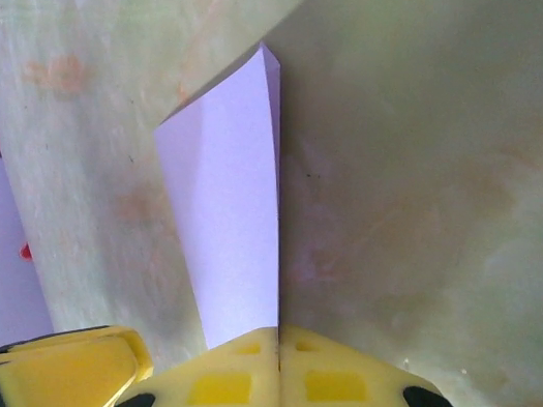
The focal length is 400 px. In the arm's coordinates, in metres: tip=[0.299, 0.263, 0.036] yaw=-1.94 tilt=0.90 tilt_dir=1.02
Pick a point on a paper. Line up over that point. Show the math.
Paper: at (218, 146)
Where the gripper would land: (346, 308)
Error right in the picture ≈ -0.053 m
Error up in the picture ≈ 0.037 m
Picture right, in the arm's axes = (cos(yaw), sin(yaw)) = (cos(-1.94), sin(-1.94)) = (-0.361, -0.933)
Picture up, in the arm's axes = (-sin(yaw), cos(yaw)) = (0.933, -0.361)
Move = error right · picture right + error up · picture up = -0.053 · (-0.361, -0.933) + 0.037 · (0.933, -0.361) = (0.054, 0.036) m
Target = tip + move = (0.299, 0.263) + (0.054, 0.036) = (0.353, 0.299) m
Length of the move = √(0.054² + 0.036²) = 0.065 m
Lined up to begin with (within 0.02 m)? 0.065 ≥ 0.02, so no
